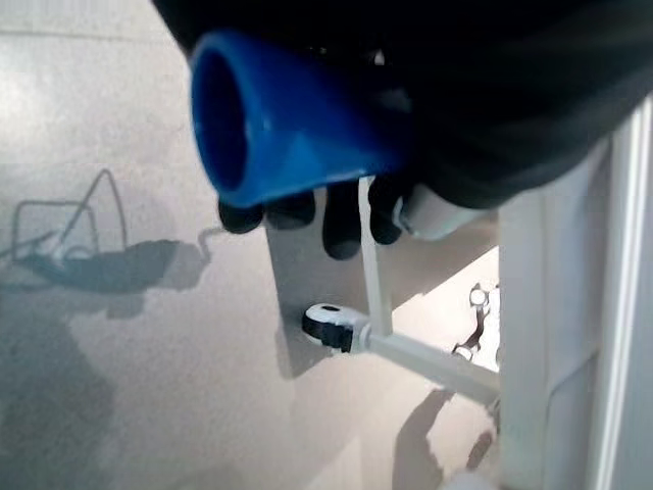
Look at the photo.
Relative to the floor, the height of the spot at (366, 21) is 48 cm.
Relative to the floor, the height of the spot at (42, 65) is 0 cm.
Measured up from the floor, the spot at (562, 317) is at 46 cm.
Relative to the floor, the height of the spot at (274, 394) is 0 cm.
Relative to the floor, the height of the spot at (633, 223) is 50 cm.
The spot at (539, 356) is 44 cm above the floor.
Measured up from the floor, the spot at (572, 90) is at 51 cm.
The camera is 53 cm above the floor.
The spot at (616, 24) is 52 cm above the floor.
